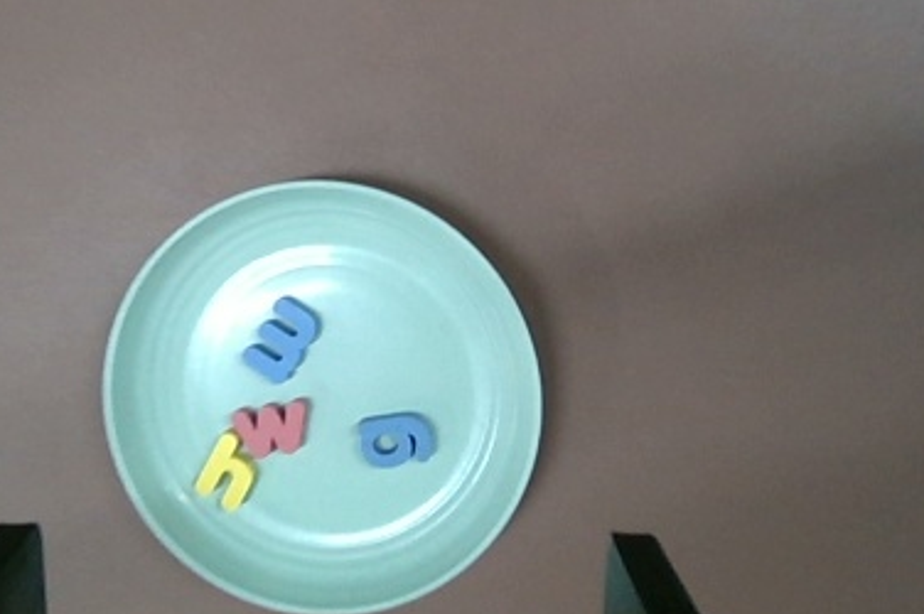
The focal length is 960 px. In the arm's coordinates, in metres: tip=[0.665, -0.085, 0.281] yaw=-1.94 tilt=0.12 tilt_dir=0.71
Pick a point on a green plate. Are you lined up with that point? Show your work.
Green plate: pixel (163, 487)
Going straight down, the gripper lands at: (433, 335)
Gap right in the image ≈ -0.128 m
Gap up in the image ≈ -0.071 m
Image right, in the arm's axes = (cos(yaw), sin(yaw)) = (cos(-1.94), sin(-1.94)) = (-0.361, -0.933)
Image up, in the arm's axes = (-sin(yaw), cos(yaw)) = (0.933, -0.361)
Move = gap right × image right + gap up × image up = -0.128 × (-0.361, -0.933) + (-0.071) × (0.933, -0.361) = (-0.020, 0.145) m
New position = tip + move = (0.665, -0.085) + (-0.020, 0.145) = (0.645, 0.060) m
Length of the move = √((-0.020)² + 0.145²) = 0.146 m
Lined up (within 0.02 m)? 0.146 ≥ 0.02, so no
